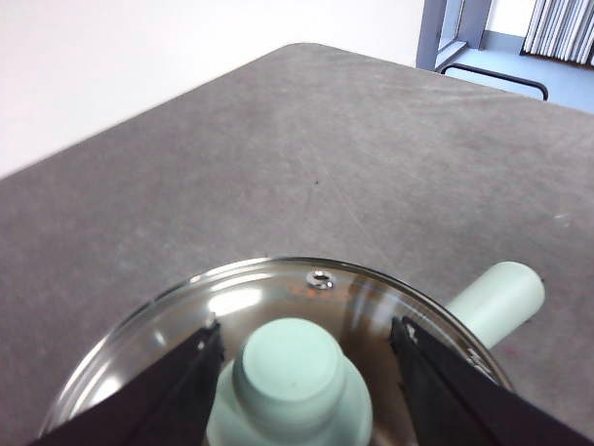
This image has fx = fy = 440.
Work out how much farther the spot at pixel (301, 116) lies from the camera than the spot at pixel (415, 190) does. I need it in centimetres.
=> 13 cm
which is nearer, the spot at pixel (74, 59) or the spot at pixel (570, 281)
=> the spot at pixel (570, 281)
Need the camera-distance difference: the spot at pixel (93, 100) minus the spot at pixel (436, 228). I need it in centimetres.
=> 12 cm
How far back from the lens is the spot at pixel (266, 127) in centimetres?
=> 60 cm
